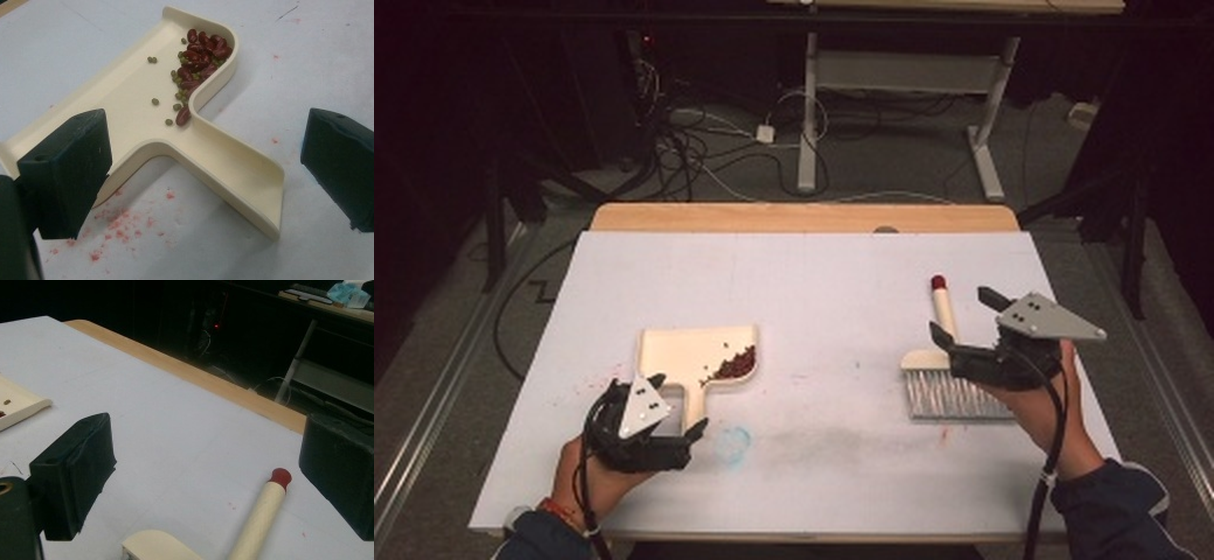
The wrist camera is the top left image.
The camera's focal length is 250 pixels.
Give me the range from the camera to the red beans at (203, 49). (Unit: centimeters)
19.2 centimeters, roughly.
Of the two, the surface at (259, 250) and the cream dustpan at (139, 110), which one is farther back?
The more distant is the cream dustpan at (139, 110).
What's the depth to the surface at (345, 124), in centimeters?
Its depth is about 8.3 centimeters.
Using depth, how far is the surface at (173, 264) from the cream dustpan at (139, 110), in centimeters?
It comes to 10.5 centimeters.
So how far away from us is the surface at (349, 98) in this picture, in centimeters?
The camera is 15.2 centimeters from the surface at (349, 98).
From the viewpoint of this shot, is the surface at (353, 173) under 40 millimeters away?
No
